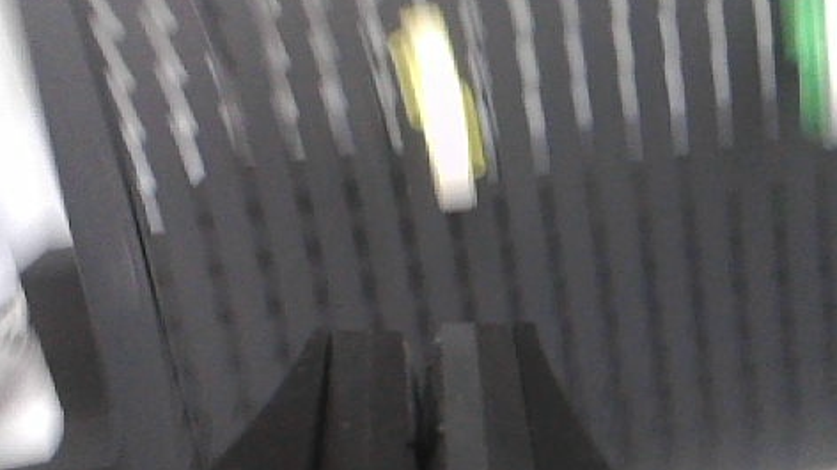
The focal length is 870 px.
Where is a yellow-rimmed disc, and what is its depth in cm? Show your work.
Position in the image: (440, 109)
Endpoints: (413, 6), (467, 210)
Span in pixels = sqrt((467 - 413)^2 + (210 - 6)^2) = 211 px
Actual span: about 6.8 cm
Depth = focal length * actual span / span in pixels = 870 * 6.8 / 211 = 28.0 cm
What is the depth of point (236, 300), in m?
0.28
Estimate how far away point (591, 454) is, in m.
0.09
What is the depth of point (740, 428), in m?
0.31
